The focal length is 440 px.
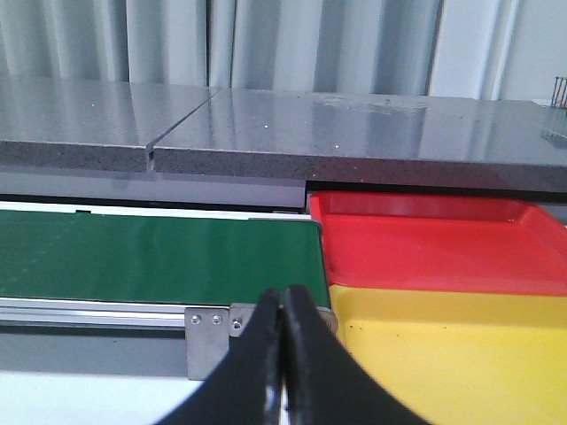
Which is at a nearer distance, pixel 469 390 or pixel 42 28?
pixel 469 390

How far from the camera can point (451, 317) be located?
16.52 inches

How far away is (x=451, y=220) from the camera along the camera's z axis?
2.114ft

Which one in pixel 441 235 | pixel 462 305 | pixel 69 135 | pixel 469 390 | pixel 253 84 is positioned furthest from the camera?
pixel 253 84

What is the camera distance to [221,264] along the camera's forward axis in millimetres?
380

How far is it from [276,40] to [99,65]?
0.498 m

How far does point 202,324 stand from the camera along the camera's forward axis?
1.076 ft

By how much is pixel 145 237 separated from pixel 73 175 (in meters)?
0.294

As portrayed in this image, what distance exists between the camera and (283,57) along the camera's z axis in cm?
120.6

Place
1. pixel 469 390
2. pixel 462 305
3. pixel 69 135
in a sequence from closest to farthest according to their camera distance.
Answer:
1. pixel 469 390
2. pixel 462 305
3. pixel 69 135

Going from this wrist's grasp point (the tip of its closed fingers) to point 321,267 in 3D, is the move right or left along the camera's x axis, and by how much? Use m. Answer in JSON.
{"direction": "right", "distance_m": 0.033}

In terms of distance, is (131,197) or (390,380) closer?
(390,380)

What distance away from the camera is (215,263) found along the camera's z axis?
382 millimetres

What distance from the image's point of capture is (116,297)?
1.080 ft

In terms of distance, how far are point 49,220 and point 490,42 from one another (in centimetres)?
112.9

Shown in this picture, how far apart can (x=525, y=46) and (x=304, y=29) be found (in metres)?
0.577

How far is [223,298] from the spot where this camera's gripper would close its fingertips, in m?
0.226

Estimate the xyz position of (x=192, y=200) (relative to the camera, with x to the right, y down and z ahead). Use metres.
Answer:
(-0.133, -0.002, 0.659)

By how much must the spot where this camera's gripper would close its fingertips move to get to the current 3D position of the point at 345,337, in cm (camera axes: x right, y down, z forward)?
(5.5, 9.1, 27.9)

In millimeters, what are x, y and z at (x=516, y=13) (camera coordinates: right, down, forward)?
(592, -474, 1107)

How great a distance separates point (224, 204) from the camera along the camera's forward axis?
0.660 meters

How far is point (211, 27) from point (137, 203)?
67.3 cm

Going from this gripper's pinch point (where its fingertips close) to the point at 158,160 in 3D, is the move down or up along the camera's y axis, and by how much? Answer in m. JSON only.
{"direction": "up", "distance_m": 0.091}

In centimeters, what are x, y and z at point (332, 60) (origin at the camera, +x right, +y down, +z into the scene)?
(14.4, -39.3, 121.6)

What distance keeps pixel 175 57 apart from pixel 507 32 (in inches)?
33.83

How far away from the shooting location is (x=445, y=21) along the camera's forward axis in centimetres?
113.9

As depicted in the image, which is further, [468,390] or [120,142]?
[120,142]
